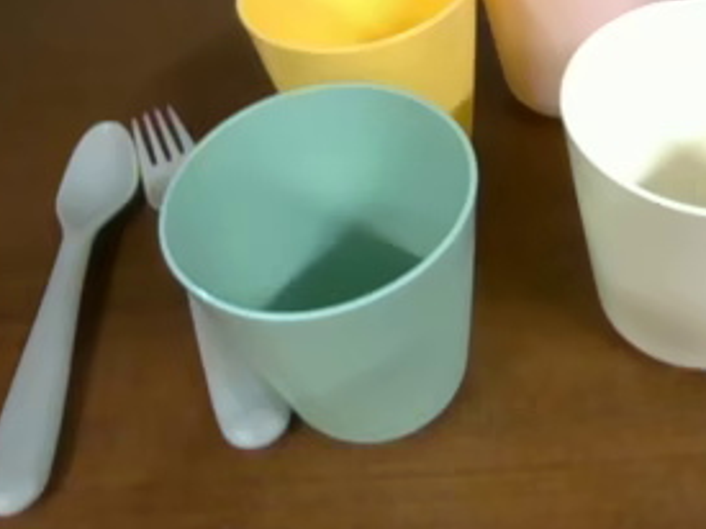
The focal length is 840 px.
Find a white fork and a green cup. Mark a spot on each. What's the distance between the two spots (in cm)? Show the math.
White fork: pixel (250, 407), depth ≈ 25.3 cm
Green cup: pixel (317, 211), depth ≈ 25.2 cm
Offset across the image ≈ 6.3 cm
Depth offset = 25.3 − 25.2 = 0.1 cm
Straight-line distance = √(offset across the image² + depth offset²) = √(6.3² + 0.1²) = 6.3 cm
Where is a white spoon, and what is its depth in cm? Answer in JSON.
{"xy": [101, 175], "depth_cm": 33.2}
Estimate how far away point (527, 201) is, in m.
0.29
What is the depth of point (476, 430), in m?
0.24
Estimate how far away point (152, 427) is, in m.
0.26
